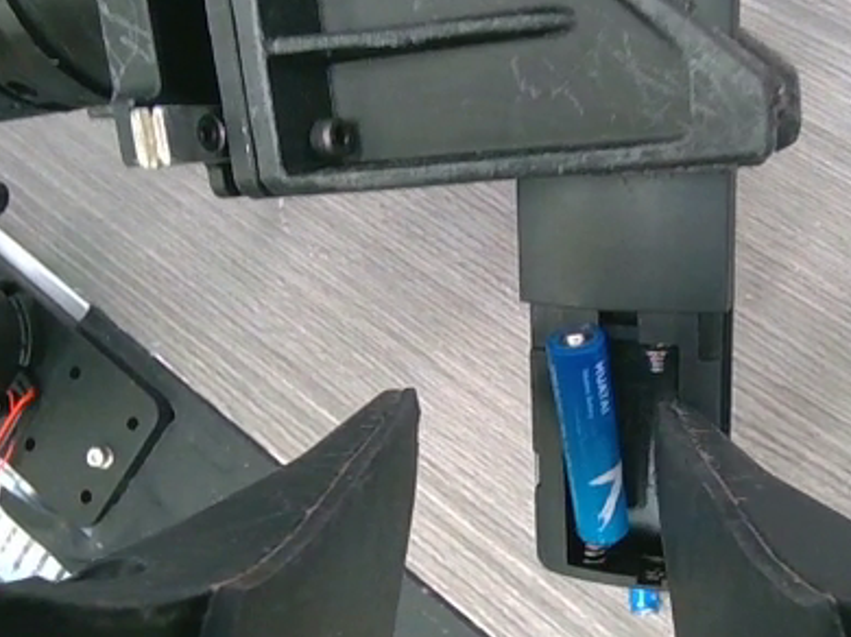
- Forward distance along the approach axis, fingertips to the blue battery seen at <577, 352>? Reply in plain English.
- 0.7 centimeters more.
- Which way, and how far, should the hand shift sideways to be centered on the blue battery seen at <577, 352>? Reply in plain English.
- Should be 0.8 centimeters right.
